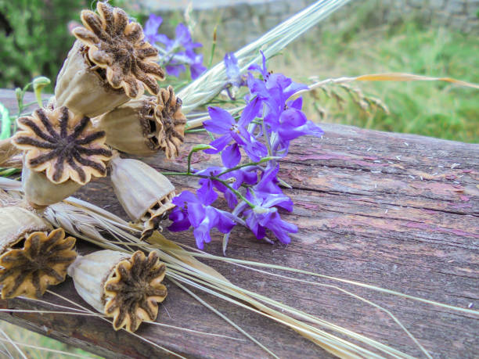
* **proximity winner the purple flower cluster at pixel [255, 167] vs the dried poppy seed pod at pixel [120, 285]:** the dried poppy seed pod
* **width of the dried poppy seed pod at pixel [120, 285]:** 31 millimetres
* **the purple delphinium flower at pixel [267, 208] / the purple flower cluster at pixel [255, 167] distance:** 29 millimetres
